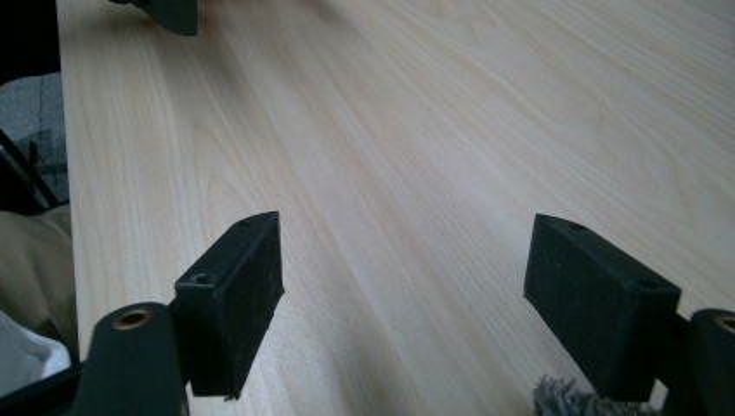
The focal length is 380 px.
> Determine whether the point at (392, 342) is positioned at a distance of less than 20 cm from the camera. Reply YES or NO.
YES.
> Does the point at (354, 338) sit beyond the 30 cm mark from the camera? Reply YES or NO.
NO.
> Need to know if the point at (52, 177) is further from the camera than the point at (84, 201). Reply YES or NO.
YES.
> Could you estimate how far the point at (28, 347) is from the camera?
~23.5 cm.
